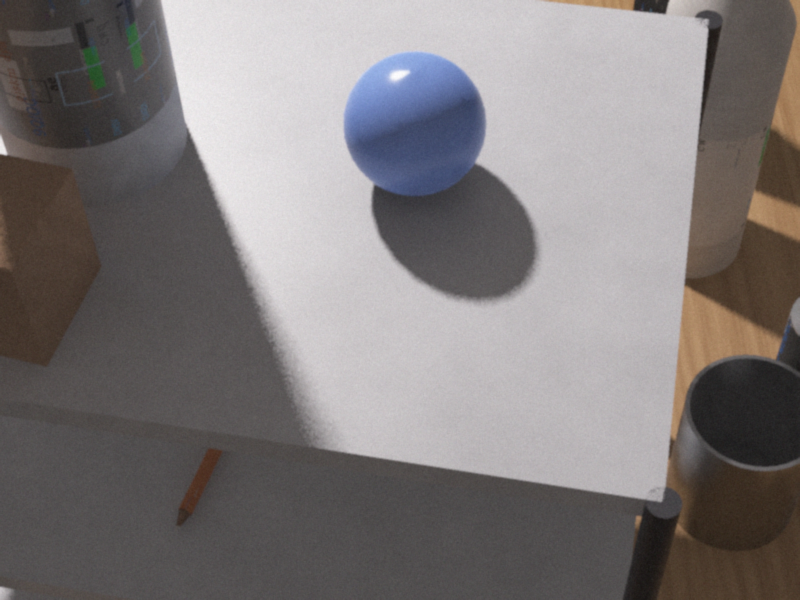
nearer the camera? the surface at (x=775, y=150) or the ball at (x=414, y=123)
Answer in a sentence.
It looks like the ball at (x=414, y=123) is nearer.
nearer the camera? the surface at (x=789, y=322) or the surface at (x=634, y=571)
Answer in a sentence.
It looks like the surface at (x=634, y=571) is nearer.
nearer the camera? the surface at (x=516, y=253) or the surface at (x=385, y=496)
Answer in a sentence.
It looks like the surface at (x=516, y=253) is nearer.
nearer the camera? the surface at (x=302, y=72) or the surface at (x=739, y=427)
Answer in a sentence.
It looks like the surface at (x=302, y=72) is nearer.
